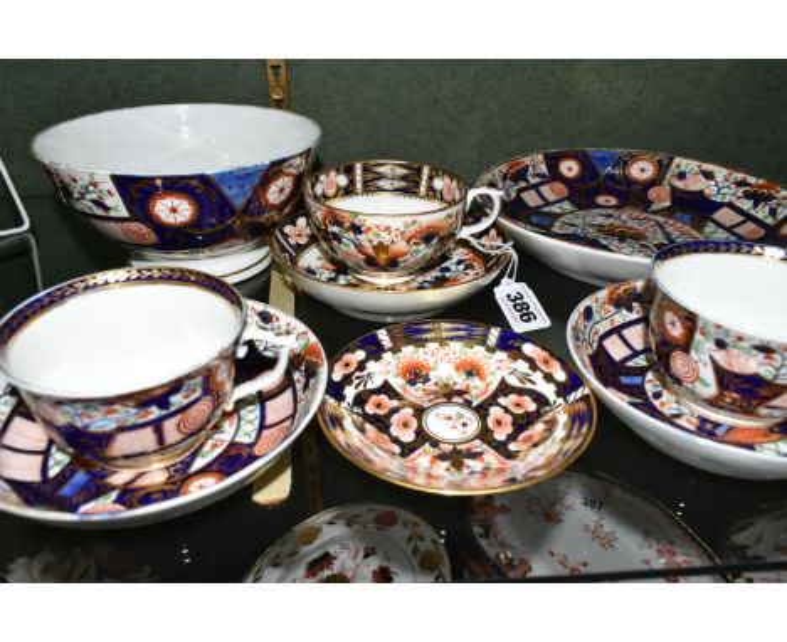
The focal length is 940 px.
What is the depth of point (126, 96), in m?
0.65
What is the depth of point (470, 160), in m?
0.70
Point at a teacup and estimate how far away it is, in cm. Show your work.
Pixel: (390, 215)
Opposite edges: (310, 217), (496, 215)
Size in the image = sqrt((496 - 310)**2 + (217 - 215)**2) = 186 px
Physical size ~ 10.5 cm
Depth = focal length * physical size / size in the image = 940 * 10.5 / 186 = 53.1 cm
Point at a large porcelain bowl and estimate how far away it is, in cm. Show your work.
Pixel: (180, 172)
Opposite edges: (49, 172), (305, 172)
Size in the image = 305 - 49 = 256 px
Physical size ~ 14.8 cm
Depth = focal length * physical size / size in the image = 940 * 14.8 / 256 = 54.3 cm
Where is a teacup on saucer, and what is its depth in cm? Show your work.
Pixel: (394, 296)
Opposite edges: (279, 264), (491, 281)
Size in the image = sqrt((491 - 279)**2 + (281 - 264)**2) = 213 px
Physical size ~ 12.2 cm
Depth = focal length * physical size / size in the image = 940 * 12.2 / 213 = 53.8 cm
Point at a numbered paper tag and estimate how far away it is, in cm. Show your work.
Pixel: (520, 306)
Opposite edges: (500, 284), (540, 328)
Size in the image = sqrt((540 - 500)**2 + (328 - 284)**2) = 59 px
Physical size ~ 3.5 cm
Depth = focal length * physical size / size in the image = 940 * 3.5 / 59 = 55.8 cm
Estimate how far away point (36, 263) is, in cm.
60.2
